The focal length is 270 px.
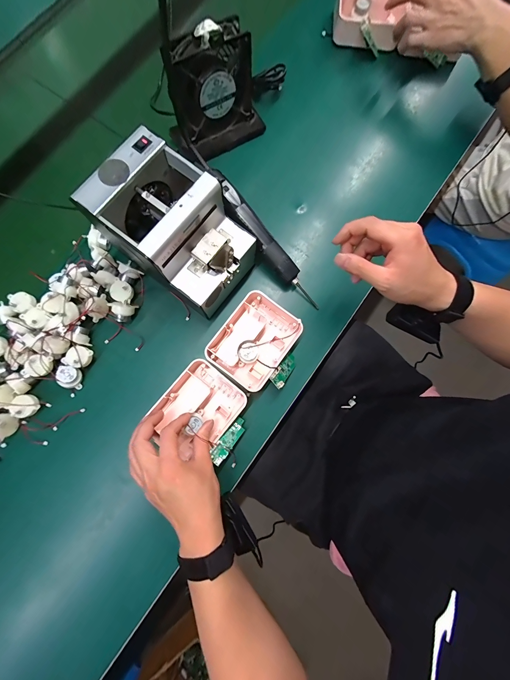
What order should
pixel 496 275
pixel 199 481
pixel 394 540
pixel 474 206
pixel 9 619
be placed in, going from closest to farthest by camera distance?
pixel 394 540, pixel 199 481, pixel 9 619, pixel 474 206, pixel 496 275

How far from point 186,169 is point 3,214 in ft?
1.073

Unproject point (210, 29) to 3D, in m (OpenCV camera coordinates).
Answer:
(-0.057, -0.401, 0.343)

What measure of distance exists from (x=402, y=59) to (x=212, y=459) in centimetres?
78.8

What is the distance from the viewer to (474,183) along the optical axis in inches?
25.92

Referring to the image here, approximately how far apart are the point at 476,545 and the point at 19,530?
0.562 m

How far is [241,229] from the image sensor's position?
0.369 metres

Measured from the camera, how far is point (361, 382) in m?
0.520

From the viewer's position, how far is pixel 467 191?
2.209 ft

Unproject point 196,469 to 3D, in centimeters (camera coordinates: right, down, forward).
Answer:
(-7.0, 15.4, 31.6)

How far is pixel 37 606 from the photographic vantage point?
0.395m

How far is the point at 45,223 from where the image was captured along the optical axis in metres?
0.443

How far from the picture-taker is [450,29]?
40.9cm

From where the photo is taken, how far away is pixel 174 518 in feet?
0.989

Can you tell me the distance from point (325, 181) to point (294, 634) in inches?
60.20

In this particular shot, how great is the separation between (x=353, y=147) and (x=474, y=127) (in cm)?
22.3

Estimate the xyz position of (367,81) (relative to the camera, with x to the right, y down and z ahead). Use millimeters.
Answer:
(224, -514, 527)

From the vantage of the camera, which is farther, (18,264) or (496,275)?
(496,275)

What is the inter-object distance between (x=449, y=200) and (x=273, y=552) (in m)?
1.370

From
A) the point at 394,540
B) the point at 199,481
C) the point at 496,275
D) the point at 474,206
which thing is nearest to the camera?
the point at 394,540

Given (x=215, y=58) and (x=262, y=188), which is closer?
(x=215, y=58)

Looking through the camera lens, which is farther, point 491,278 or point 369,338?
point 491,278

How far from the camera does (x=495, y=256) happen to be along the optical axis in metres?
0.755
